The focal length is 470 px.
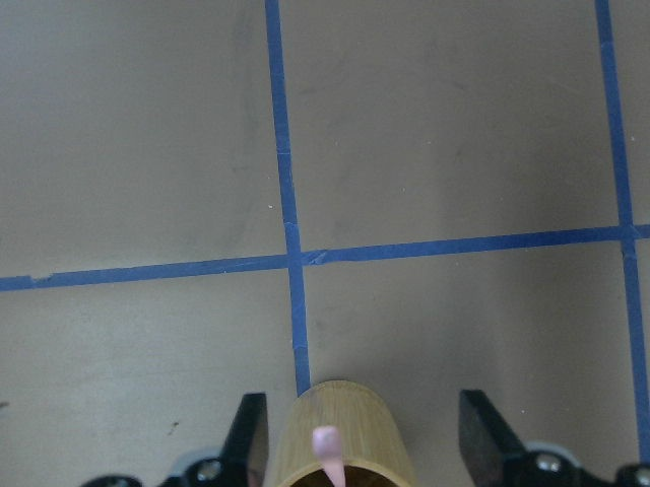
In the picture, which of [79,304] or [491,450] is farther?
[79,304]

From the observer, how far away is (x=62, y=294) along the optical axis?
33.8 centimetres

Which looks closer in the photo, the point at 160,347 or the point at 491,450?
the point at 491,450

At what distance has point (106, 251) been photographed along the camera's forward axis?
1.109 feet

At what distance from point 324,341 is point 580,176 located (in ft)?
0.715

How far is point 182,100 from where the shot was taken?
1.113 feet

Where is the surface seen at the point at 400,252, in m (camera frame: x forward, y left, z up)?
(0.336, -0.050, -0.008)

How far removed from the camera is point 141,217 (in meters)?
0.338

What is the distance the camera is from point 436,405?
0.334 m

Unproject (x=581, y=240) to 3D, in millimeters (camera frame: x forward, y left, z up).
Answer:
(334, -178, 0)

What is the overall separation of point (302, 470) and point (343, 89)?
0.815 ft

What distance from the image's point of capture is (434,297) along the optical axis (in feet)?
1.099

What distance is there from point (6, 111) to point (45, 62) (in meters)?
0.045

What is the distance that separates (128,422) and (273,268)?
152mm

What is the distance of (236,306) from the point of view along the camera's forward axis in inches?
13.24

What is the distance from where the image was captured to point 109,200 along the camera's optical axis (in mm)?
338

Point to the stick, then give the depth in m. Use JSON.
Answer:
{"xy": [327, 445], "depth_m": 0.223}
